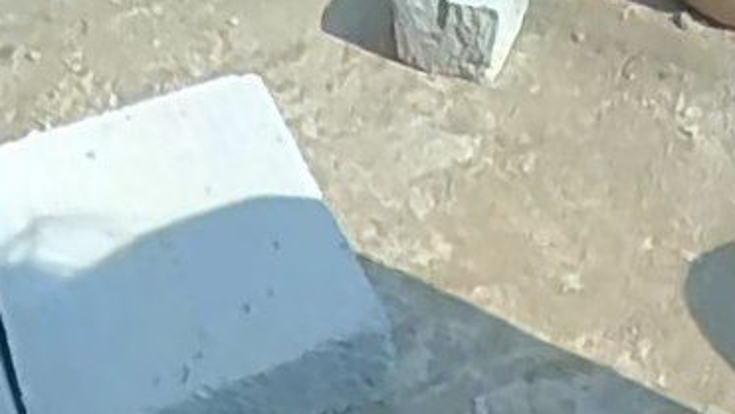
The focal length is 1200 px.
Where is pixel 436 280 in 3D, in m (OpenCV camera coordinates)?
(0.046, 0.048, 0.789)

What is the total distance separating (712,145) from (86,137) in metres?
0.43

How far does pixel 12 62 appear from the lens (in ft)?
3.27

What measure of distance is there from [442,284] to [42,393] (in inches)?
10.47

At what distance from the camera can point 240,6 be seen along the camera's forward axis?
1020 mm

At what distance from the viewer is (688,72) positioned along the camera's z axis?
0.89m

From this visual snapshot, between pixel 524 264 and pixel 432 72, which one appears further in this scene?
pixel 432 72

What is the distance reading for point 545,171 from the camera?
2.748ft

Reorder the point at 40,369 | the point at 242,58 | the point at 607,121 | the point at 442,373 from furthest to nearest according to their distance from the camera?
the point at 242,58, the point at 607,121, the point at 442,373, the point at 40,369

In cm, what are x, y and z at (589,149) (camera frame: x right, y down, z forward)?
(15.9, -4.1, 85.4)

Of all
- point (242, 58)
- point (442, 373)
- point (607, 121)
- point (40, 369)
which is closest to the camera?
point (40, 369)

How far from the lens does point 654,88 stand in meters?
0.89

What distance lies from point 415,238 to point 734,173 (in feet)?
0.73

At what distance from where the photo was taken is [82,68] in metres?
0.99

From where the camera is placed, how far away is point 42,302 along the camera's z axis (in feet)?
2.29

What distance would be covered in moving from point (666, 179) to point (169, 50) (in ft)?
1.38

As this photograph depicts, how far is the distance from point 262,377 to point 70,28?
0.48 meters

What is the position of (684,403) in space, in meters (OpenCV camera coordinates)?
(0.186, 0.115, 0.692)

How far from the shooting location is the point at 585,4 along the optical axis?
3.161 feet

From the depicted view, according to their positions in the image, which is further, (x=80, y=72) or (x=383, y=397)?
(x=80, y=72)

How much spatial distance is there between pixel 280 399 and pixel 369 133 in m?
0.27

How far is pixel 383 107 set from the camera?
0.91 meters

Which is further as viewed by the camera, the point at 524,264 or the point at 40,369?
the point at 524,264
